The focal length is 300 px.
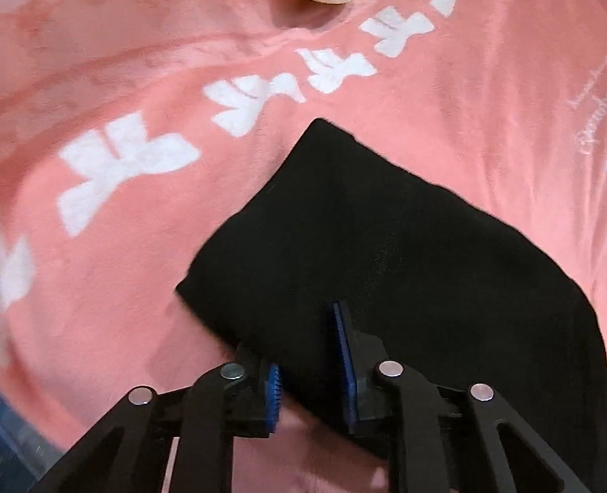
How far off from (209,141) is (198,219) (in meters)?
0.078

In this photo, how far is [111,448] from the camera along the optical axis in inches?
2.02

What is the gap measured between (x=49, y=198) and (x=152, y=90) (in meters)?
0.130

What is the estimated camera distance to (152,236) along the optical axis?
0.164m

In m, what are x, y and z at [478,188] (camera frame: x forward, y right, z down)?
(0.306, 0.205, -0.067)

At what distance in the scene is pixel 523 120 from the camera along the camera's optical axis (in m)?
0.349

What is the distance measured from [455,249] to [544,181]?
1.173ft

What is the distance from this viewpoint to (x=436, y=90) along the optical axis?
0.353m

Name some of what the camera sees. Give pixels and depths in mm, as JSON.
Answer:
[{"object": "pink bedspread", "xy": [109, 213], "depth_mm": 163}, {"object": "black pants", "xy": [393, 251], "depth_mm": 157}]

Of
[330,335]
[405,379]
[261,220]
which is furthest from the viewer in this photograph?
[261,220]

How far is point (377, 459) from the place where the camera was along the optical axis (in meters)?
0.135

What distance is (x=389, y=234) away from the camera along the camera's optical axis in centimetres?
16.0

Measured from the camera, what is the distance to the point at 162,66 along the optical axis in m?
0.224

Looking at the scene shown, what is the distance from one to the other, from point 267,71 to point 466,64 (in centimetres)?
30.3

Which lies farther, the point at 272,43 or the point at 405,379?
the point at 272,43

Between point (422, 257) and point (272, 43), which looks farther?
point (272, 43)

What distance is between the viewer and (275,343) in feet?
0.402

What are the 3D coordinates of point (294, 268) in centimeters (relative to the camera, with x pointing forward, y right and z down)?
(14.4, -0.4, 1.0)
